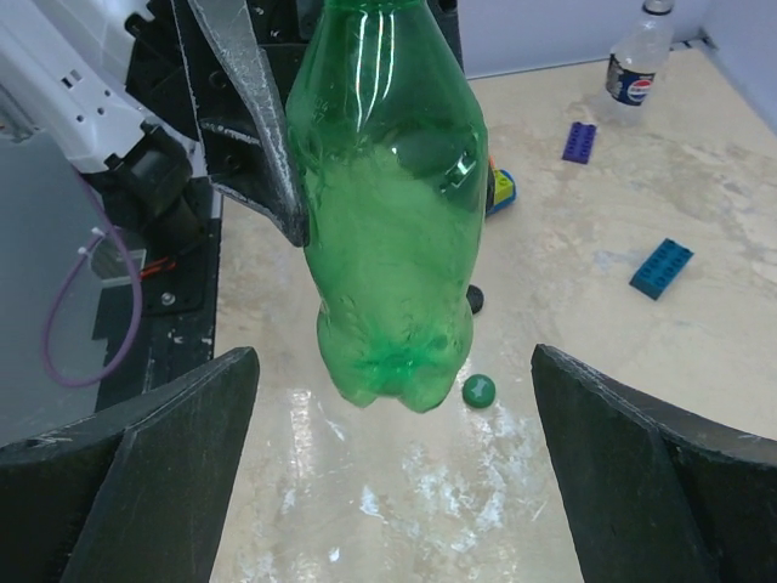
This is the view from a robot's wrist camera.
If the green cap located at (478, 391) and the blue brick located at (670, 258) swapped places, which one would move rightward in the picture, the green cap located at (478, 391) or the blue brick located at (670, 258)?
The green cap
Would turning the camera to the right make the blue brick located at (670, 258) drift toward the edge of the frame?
No
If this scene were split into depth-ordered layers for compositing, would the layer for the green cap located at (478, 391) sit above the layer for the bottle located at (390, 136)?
No
